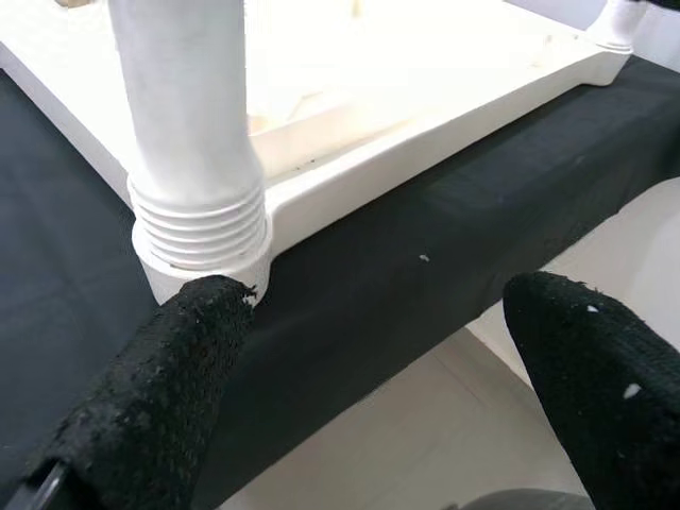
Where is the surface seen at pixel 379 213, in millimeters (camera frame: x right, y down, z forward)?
(20, -25, 242)

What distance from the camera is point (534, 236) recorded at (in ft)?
0.998

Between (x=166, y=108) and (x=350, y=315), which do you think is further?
(x=350, y=315)

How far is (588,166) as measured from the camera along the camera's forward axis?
12.66 inches

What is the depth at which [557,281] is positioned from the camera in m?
0.088

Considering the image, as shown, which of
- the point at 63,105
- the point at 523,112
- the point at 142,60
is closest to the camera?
the point at 142,60

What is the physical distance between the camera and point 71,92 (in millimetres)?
245

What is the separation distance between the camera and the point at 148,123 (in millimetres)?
127

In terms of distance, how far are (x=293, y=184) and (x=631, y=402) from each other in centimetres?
16.7

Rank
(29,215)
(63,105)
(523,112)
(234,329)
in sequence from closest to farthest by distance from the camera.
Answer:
(234,329)
(29,215)
(63,105)
(523,112)

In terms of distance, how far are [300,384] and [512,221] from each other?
17.1 centimetres

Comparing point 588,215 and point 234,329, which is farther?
point 588,215

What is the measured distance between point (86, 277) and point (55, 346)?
0.108 ft

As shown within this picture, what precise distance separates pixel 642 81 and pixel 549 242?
255mm

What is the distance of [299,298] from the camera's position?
0.654 feet

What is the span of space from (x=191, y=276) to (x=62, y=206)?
9.9cm

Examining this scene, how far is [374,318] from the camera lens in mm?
230

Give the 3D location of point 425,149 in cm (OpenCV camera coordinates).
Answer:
(5.0, -6.6, 26.3)

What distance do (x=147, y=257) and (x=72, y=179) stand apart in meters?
0.091

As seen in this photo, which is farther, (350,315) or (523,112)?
(523,112)

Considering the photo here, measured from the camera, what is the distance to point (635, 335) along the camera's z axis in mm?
67

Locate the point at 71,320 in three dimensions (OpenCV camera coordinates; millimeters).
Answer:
(-111, 25, 174)

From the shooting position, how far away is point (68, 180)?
223 millimetres
